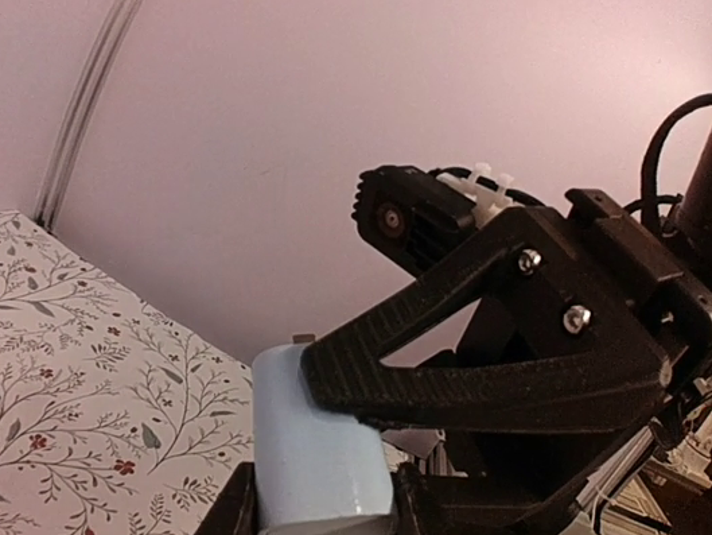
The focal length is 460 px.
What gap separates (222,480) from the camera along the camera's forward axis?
37.4 cm

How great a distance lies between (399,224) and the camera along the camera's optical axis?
0.186 meters

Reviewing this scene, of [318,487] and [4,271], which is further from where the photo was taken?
[4,271]

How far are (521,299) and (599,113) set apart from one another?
542mm

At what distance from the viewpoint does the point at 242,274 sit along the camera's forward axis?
63.3cm

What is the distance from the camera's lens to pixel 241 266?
2.069 ft

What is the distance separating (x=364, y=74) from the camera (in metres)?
0.565

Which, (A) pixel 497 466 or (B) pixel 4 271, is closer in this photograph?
(A) pixel 497 466

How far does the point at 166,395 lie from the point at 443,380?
0.422 metres

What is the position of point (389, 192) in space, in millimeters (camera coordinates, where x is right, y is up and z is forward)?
(14, 30, 184)

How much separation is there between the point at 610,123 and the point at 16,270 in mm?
793

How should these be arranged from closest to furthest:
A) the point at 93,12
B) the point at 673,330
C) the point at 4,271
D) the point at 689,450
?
the point at 673,330
the point at 4,271
the point at 93,12
the point at 689,450

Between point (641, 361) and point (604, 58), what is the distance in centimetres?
58.9

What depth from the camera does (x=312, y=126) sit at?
0.585m

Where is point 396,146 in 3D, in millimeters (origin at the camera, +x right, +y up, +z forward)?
(53, 155, 576)

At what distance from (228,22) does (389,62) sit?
244 mm

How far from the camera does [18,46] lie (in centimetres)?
44.5

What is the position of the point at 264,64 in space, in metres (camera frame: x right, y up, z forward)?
(-0.124, 0.280, 0.580)

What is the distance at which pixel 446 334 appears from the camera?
1.918ft

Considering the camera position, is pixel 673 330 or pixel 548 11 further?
pixel 548 11

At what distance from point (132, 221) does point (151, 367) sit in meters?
0.282

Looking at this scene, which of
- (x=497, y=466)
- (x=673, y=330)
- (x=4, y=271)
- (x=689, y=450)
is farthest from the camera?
(x=689, y=450)

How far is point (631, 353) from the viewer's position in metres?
0.088
